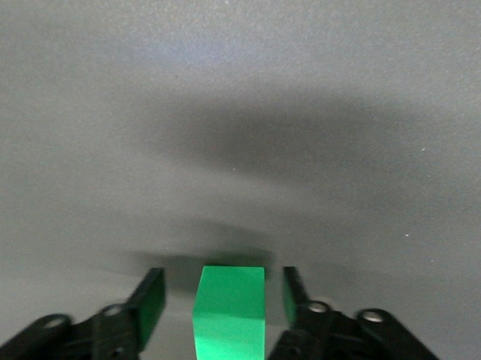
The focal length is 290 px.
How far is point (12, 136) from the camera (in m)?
0.141
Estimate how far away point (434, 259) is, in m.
0.157
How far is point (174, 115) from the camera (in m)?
0.133
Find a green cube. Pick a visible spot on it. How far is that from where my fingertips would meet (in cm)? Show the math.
Where the fingertips would meet: at (224, 293), depth ≈ 16.4 cm
Green cube: at (231, 311), depth ≈ 13.3 cm
Ahead = object depth − fingertip depth = 13.3 − 16.4 = -3.1 cm
Right of the fingertips ≈ 0.5 cm
Down from the fingertips ≈ -0.3 cm
Distance = √(ahead² + right² + down²) = √((-3.1)² + 0.5² + (-0.3)²) = 3.2 cm
